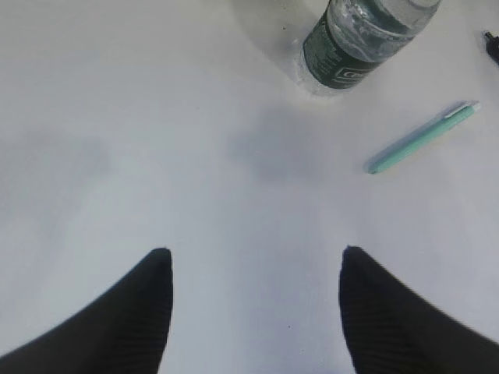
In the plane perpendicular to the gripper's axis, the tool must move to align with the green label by 6.4 cm to the right and 4.2 cm up.
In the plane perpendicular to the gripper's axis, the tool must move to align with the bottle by 6.7 cm to the right and 6.8 cm up.
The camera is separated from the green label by 29.3 cm.
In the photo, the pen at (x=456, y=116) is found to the right of the gripper.
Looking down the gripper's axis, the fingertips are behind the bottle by 16.9 cm.
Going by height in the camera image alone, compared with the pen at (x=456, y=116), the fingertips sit lower.
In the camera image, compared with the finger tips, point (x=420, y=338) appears lower.
